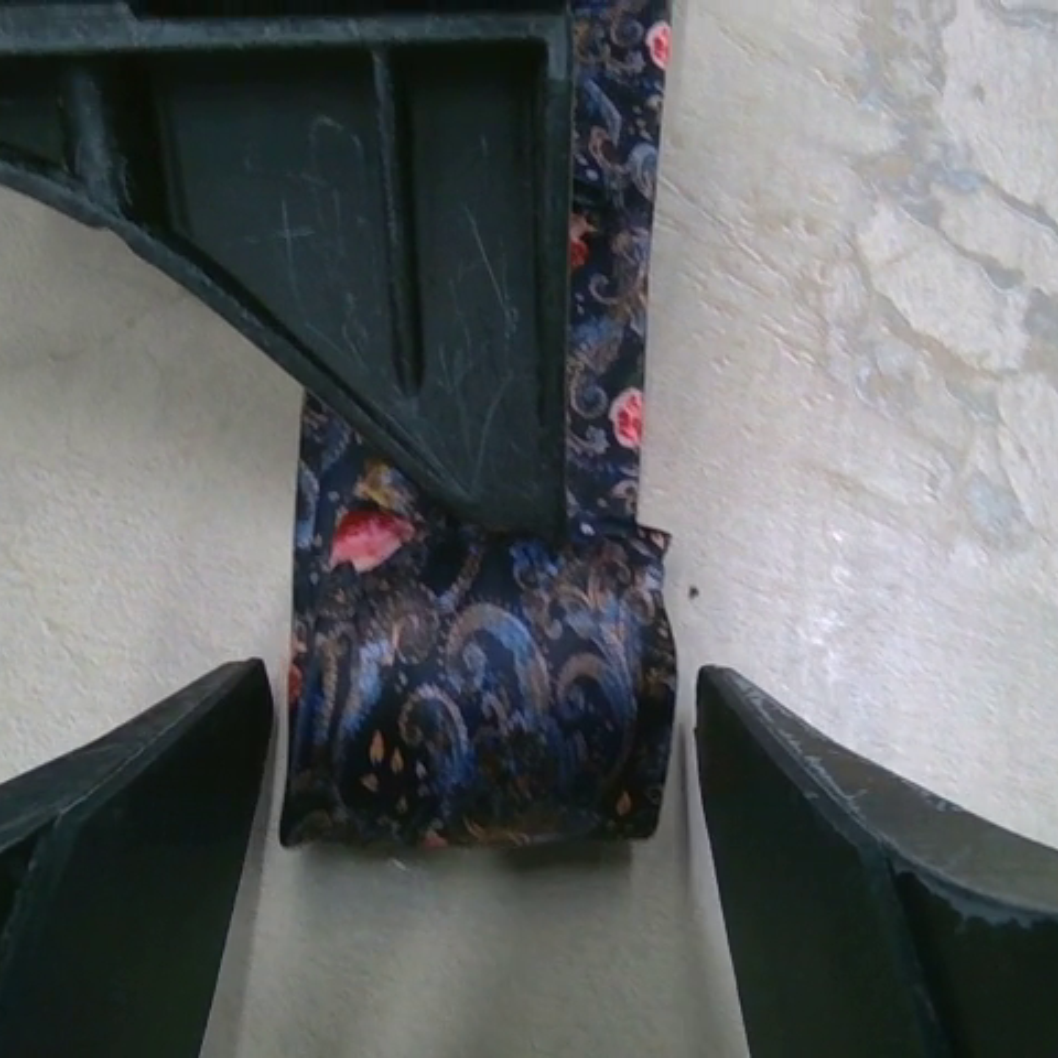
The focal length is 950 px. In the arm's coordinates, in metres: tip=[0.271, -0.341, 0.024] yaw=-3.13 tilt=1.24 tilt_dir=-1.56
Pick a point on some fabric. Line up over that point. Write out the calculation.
Fabric: at (483, 649)
Spot straight below the gripper: (477, 689)
Error right in the image ~ 0.001 m
Error up in the image ~ 0.001 m
Image right, in the arm's axes = (cos(yaw), sin(yaw)) = (cos(-3.13), sin(-3.13)) = (-1.000, -0.012)
Image up, in the arm's axes = (-sin(yaw), cos(yaw)) = (0.012, -1.000)
Move = error right * image right + error up * image up = 0.001 * (-1.000, -0.012) + 0.001 * (0.012, -1.000) = (-0.001, -0.001) m
Goal = tip + move = (0.271, -0.341) + (-0.001, -0.001) = (0.270, -0.342) m
Length of the move = sqrt((-0.001)**2 + (-0.001)**2) = 0.001 m
Lined up before moving (within 0.02 m)? 0.001 < 0.02, so yes
